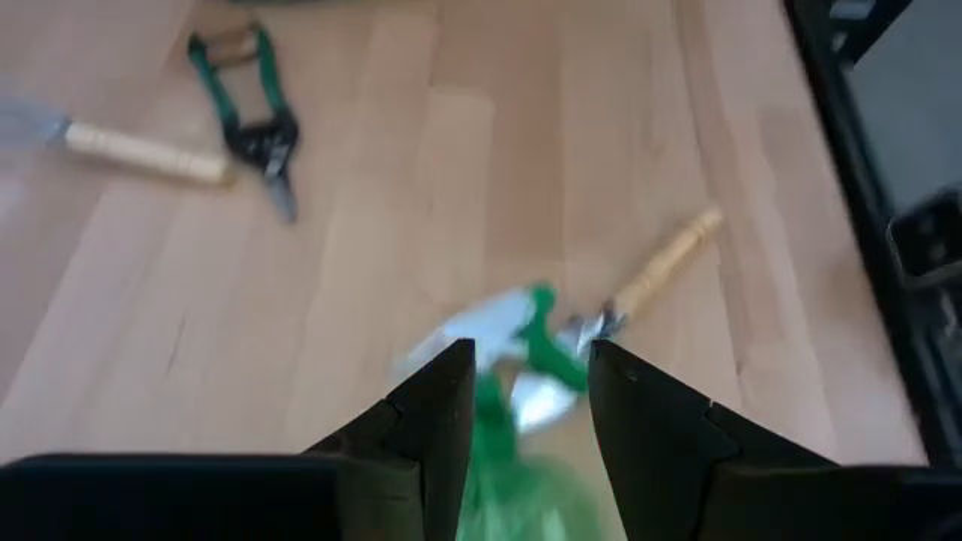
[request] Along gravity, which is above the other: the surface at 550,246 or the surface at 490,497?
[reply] The surface at 490,497
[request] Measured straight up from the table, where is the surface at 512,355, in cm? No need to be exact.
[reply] 2 cm
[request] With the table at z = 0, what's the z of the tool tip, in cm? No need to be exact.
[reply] 15 cm
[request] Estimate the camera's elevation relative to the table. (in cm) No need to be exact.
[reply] 26 cm
